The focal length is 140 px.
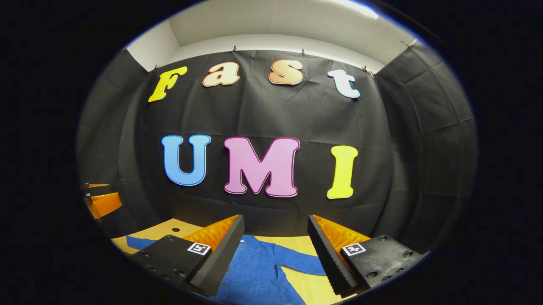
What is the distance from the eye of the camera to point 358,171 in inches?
24.74

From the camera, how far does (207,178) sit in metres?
0.631

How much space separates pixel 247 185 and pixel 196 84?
0.749 metres

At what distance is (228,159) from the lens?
63.3cm

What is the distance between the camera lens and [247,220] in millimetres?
641

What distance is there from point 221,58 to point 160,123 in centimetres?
63.7

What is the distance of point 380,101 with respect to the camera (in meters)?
0.664

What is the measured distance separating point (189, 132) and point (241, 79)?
44.2 centimetres

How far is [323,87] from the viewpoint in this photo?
0.659 metres

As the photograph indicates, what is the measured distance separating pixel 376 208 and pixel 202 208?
3.494 feet

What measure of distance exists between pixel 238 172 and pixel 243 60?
0.790 metres

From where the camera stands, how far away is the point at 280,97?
25.57 inches

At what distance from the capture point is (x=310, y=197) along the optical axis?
629mm

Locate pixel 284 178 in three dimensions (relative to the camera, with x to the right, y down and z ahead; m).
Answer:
(0.056, 0.123, 0.625)

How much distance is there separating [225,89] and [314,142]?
1.897 ft

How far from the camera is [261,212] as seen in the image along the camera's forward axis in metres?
0.637

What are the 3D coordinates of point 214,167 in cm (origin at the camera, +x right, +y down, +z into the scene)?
(-29.0, 6.6, 63.1)

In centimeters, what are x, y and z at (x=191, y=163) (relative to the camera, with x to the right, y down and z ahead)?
(-43.0, 4.7, 62.4)
